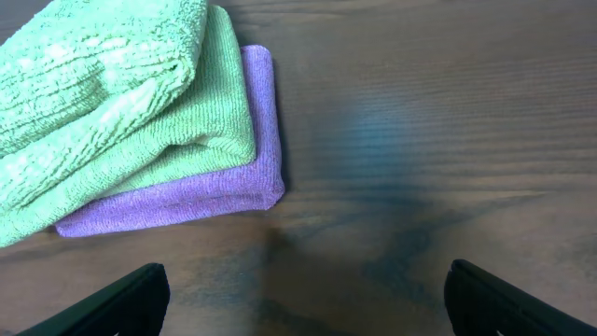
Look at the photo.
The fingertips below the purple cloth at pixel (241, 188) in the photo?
Yes
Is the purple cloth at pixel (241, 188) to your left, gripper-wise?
Yes
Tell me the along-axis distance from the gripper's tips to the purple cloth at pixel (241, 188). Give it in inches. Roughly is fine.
3 inches
